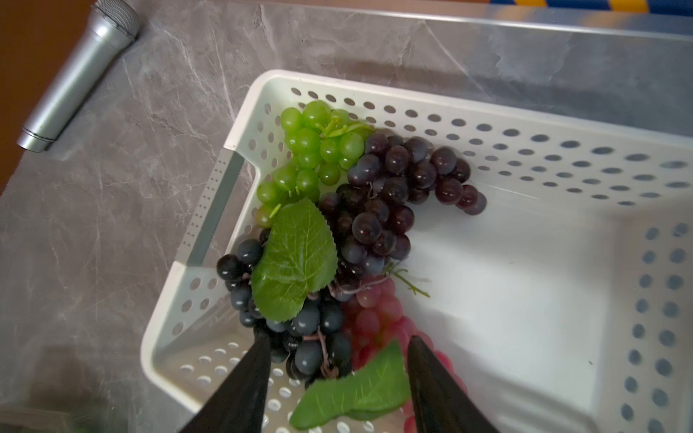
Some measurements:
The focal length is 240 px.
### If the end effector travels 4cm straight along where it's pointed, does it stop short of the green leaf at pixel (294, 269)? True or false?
True.

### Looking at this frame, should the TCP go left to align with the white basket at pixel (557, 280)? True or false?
False.

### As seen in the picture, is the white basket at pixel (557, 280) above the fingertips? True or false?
True.

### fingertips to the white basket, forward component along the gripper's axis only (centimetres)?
8.1

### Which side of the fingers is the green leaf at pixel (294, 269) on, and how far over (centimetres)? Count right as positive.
-3.1

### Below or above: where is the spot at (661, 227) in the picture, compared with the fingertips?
Above.

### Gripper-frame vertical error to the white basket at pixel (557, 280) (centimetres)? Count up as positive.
-3.7

